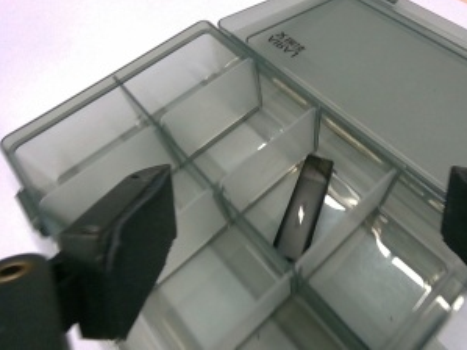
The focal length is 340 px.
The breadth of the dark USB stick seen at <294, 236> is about 1.6 cm.
